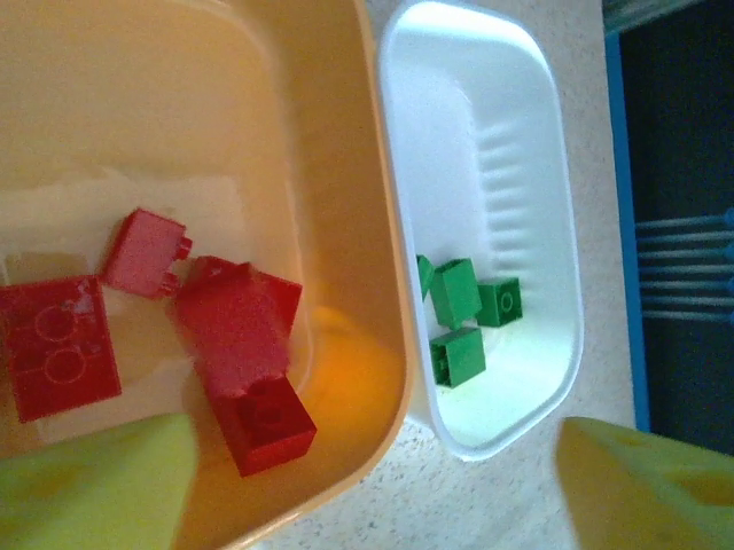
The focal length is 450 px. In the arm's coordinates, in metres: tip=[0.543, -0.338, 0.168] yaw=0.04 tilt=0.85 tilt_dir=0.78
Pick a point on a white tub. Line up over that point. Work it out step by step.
White tub: pixel (505, 148)
Going straight down, the gripper lands at: (172, 362)
Offset right in the image ≈ 0.222 m
Offset up in the image ≈ 0.141 m
Image right, in the arm's axes = (cos(yaw), sin(yaw)) = (cos(0.04), sin(0.04)) = (0.999, 0.040)
Image up, in the arm's axes = (-sin(yaw), cos(yaw)) = (-0.040, 0.999)
Move = offset right × image right + offset up × image up = 0.222 × (0.999, 0.040) + 0.141 × (-0.040, 0.999) = (0.216, 0.150) m
New position = tip + move = (0.543, -0.338) + (0.216, 0.150) = (0.759, -0.188) m
Distance to move = √(0.216² + 0.150²) = 0.263 m
Lined up already (within 0.02 m)? 0.263 ≥ 0.02, so no
